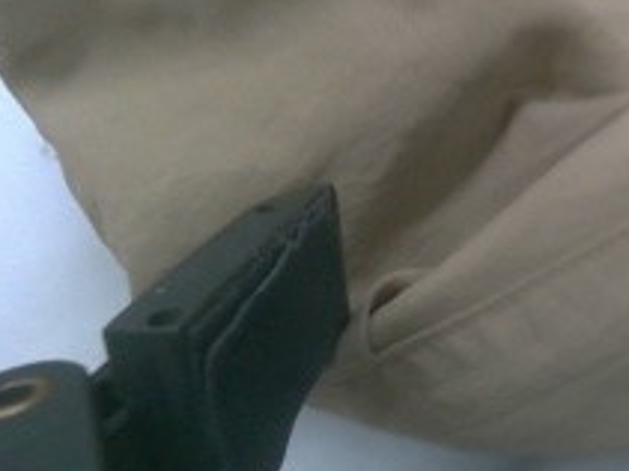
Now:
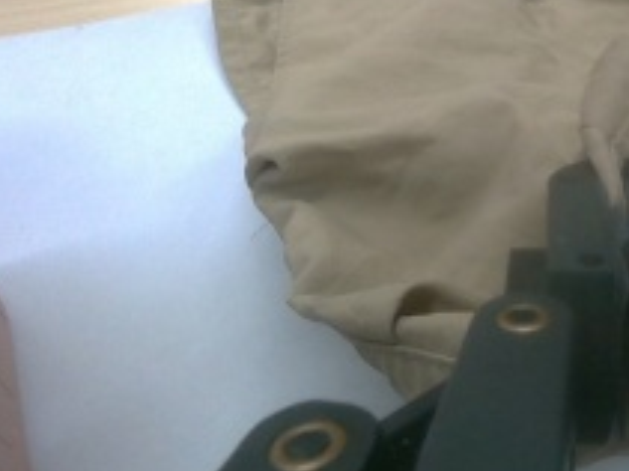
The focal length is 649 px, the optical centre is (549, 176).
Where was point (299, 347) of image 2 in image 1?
[112, 276]
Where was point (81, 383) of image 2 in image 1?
out of view
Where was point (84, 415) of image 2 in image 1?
out of view
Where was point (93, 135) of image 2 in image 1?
out of view
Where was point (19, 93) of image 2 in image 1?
out of view
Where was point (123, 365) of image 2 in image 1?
out of view
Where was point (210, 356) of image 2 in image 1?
out of view
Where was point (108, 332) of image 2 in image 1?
out of view
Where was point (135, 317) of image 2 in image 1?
out of view
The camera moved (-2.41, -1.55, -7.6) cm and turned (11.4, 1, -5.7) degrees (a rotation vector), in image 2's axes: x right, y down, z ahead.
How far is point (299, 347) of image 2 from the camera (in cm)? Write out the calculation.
Match in image 1: (112, 276)
Lens distortion: small
Corrected for the turn = (112, 276) rotated by (-11.4, -1, 5.7) degrees = (60, 368)
Disparity in x = 60 - 299 = -239 px
Pixels from centre = 60 - 549 = -489 px
Depth = (focal length · move right - pixels from centre · move ahead) / disparity = (649 · (-2.41) - (-489) · (-7.6)) / (-239) = (-1564.09 - 3716.4) / (-239) = -5280.49 / (-239) = 22.1 cm
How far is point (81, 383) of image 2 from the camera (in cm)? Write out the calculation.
Match in image 1: out of view, so can't triangulate
Estimated depth ≈ 20.0 cm
